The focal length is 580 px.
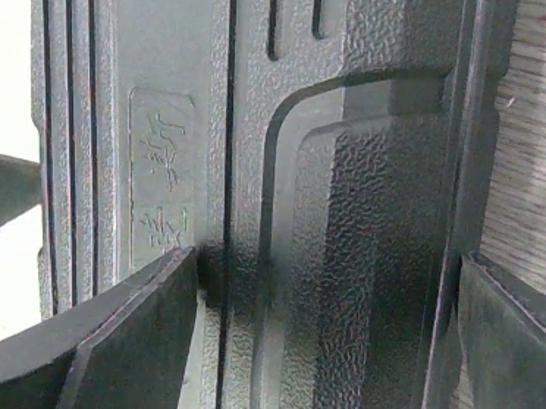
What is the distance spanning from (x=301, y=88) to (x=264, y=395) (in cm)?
7.0

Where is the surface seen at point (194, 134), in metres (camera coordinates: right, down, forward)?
(-0.018, -0.017, 0.139)

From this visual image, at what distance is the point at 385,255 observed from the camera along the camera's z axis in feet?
0.362

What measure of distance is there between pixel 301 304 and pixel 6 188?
0.162 metres

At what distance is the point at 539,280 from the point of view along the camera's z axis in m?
0.150

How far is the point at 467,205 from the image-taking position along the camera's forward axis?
0.123m

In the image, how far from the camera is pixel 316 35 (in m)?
0.107

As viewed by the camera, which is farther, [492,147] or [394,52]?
[492,147]

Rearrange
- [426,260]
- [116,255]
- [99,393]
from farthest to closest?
[116,255], [426,260], [99,393]

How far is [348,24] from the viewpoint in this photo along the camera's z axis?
102mm

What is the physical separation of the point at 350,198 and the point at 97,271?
0.354ft

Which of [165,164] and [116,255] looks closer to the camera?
[165,164]

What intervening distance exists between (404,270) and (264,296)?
1.28 inches

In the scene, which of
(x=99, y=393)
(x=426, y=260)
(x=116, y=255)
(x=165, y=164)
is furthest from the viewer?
(x=116, y=255)

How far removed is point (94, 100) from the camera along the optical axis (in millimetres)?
169

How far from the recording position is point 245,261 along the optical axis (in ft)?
0.437

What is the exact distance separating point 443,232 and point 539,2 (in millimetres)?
69

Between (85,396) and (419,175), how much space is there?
6.9 cm

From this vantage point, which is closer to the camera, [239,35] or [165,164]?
[239,35]

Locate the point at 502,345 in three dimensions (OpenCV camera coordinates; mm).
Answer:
(43, 26, 104)

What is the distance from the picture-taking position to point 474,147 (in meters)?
0.118

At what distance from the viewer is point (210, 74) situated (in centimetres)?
13.1

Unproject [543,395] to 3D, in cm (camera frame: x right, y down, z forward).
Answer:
(4.1, 2.9, 8.4)
